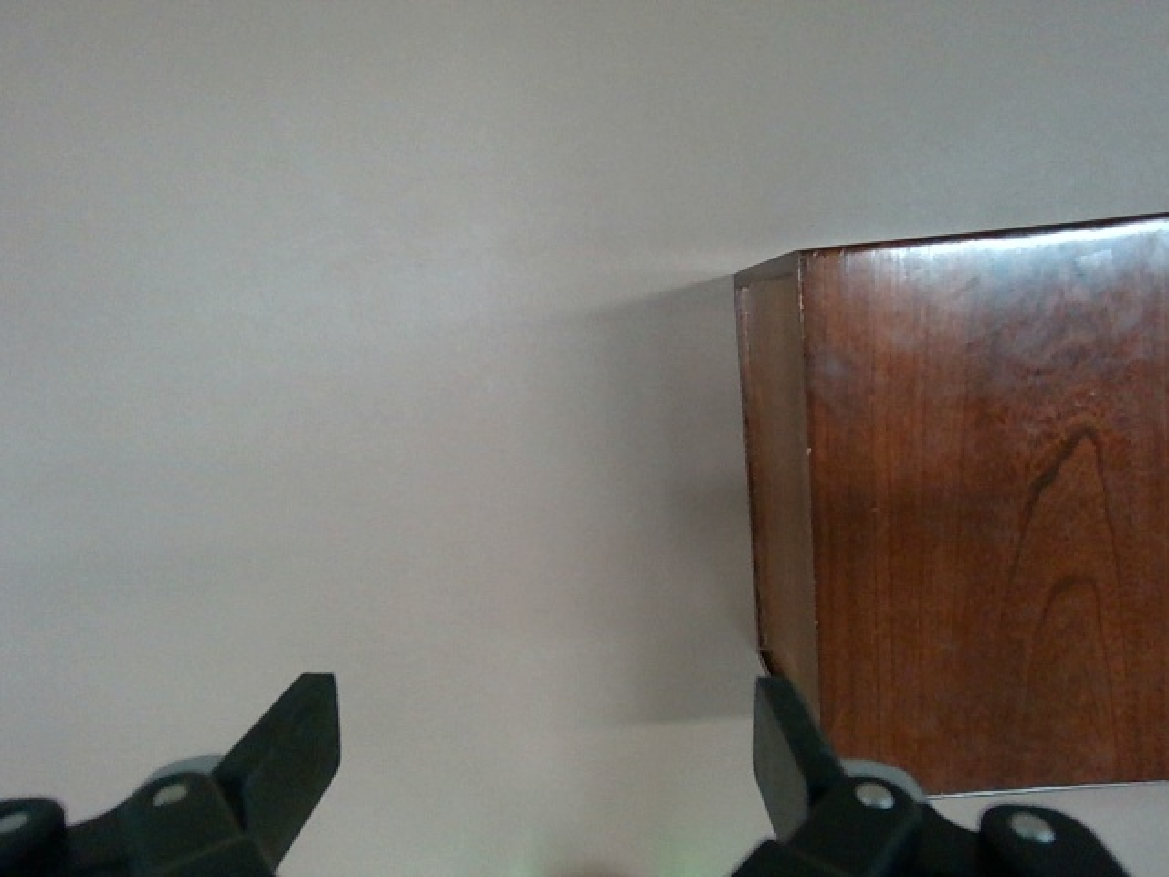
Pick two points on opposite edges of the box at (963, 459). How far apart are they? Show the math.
Real size ≈ 33.8 cm
Endpoints: (950, 238), (984, 789)
Size in pixels = sqrt((984 - 950)^2 + (789 - 238)^2) = 552 px
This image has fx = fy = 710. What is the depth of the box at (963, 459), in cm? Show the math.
Depth = focal length * real size / size in pixels = 710 * 33.8 / 552 = 43.5 cm
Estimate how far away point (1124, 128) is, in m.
0.569
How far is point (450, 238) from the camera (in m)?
0.600
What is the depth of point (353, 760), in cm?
68.9
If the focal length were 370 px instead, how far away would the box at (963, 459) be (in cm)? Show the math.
Depth = focal length * real size / size in pixels = 370 * 33.8 / 552 = 22.7 cm
